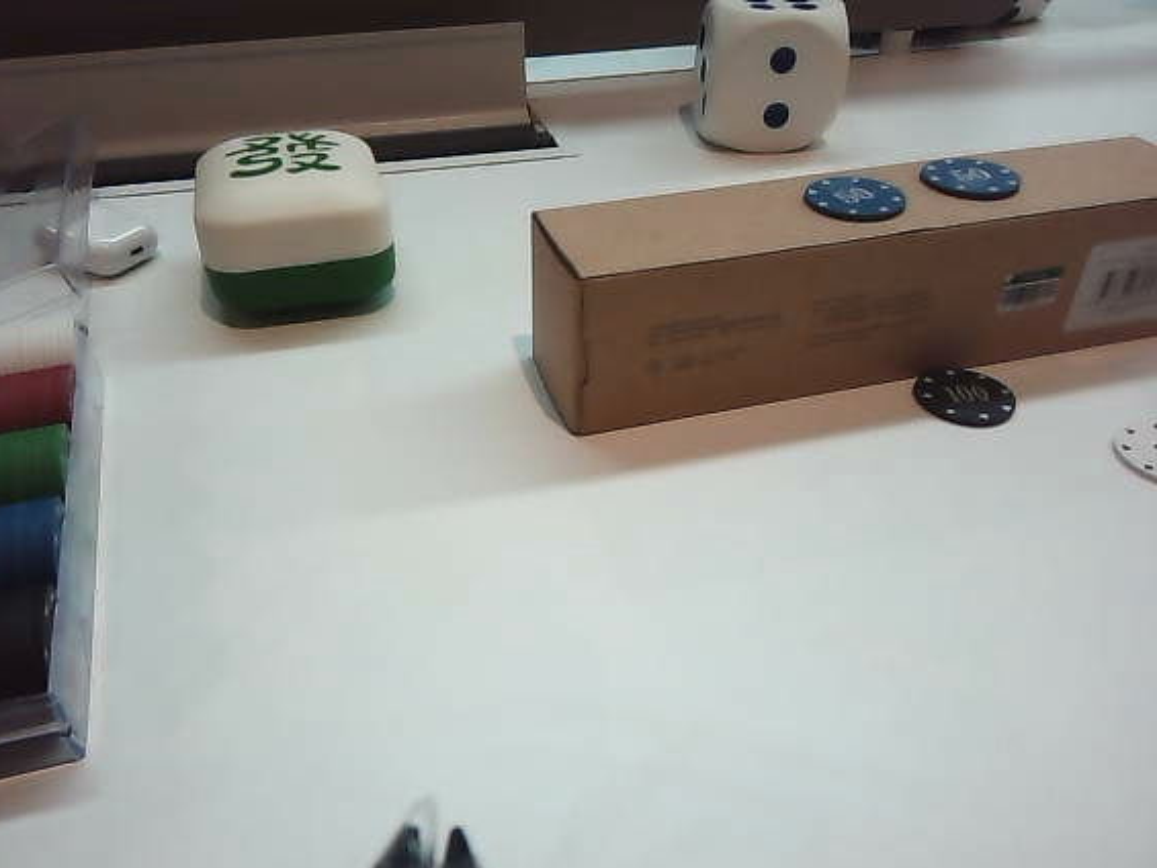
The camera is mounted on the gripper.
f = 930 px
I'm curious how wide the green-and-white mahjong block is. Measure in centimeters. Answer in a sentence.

The width of the green-and-white mahjong block is 8.5 centimetres.

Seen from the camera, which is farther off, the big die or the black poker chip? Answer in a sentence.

Given the big die and the black poker chip, the farther one from the lens is the big die.

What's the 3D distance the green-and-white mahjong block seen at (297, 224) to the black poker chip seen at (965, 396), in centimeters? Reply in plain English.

Straight-line distance, the green-and-white mahjong block to the black poker chip: 29.0 centimetres.

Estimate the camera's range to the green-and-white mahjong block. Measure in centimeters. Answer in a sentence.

Measured from the camera, the green-and-white mahjong block is 40.8 centimetres away.

